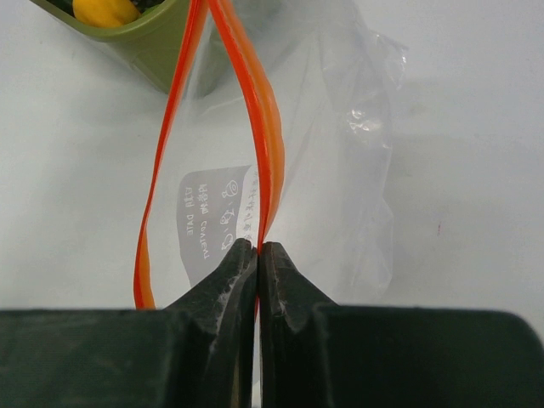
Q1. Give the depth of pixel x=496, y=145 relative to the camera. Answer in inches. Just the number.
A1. 15.9

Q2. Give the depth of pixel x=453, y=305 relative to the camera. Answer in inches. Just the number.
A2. 14.8

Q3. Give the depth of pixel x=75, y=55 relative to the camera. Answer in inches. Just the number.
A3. 22.1

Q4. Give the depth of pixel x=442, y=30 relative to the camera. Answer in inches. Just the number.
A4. 17.7

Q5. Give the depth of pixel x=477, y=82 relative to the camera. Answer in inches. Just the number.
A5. 16.8

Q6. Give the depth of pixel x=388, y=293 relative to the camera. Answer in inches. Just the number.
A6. 15.4

